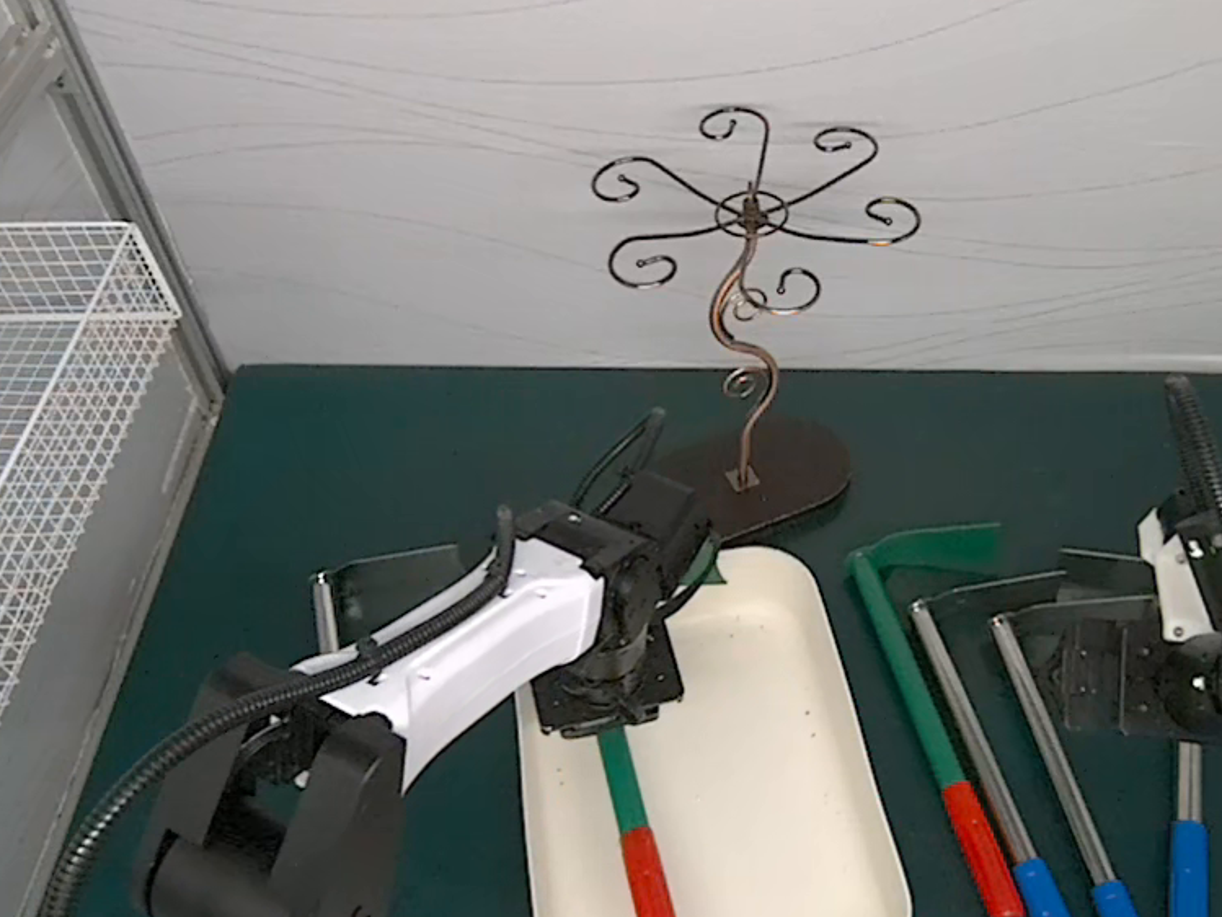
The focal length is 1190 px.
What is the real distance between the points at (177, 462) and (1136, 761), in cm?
95.5
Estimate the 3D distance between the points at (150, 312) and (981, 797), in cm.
69.6
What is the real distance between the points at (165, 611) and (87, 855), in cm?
71.9
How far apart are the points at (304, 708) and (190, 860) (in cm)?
7.6
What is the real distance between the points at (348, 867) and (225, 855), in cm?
6.4
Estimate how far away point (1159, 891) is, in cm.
89.0
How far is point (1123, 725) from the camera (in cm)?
67.9
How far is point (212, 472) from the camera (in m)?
1.182
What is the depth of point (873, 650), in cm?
103.5
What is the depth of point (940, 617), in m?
1.035
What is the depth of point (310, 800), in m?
0.480
